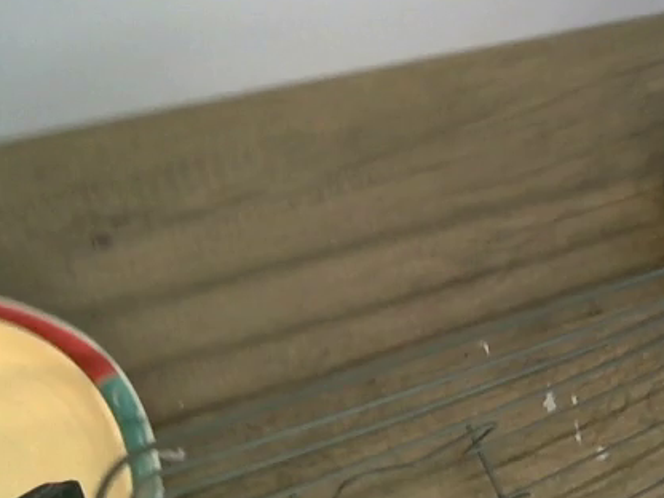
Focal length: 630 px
(1) Distance of the rack located at <561, 411> relative to the spot at <634, 468>, in mm? Return JSON.
Solution: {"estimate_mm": 57}
(2) please estimate depth for the rack located at <561, 411>
I need it in mm. Return JSON.
Solution: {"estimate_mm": 384}
(3) Which of the two, the spot at <438, 146> or the spot at <634, 468>, is further from the camera? Return JSON.
Solution: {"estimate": "spot at <438, 146>"}
